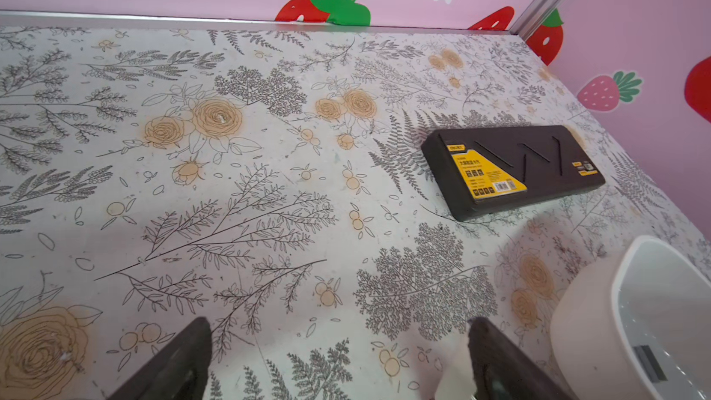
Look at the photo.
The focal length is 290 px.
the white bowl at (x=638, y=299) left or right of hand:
Right.
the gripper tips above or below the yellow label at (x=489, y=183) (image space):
Below.
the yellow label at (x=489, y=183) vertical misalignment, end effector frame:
Down: 52 millimeters.
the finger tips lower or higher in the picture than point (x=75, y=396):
Higher.
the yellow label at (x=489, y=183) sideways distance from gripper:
Right: 149 millimeters.
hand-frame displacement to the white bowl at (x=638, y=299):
Right: 299 millimeters / down: 150 millimeters / forward: 137 millimeters.
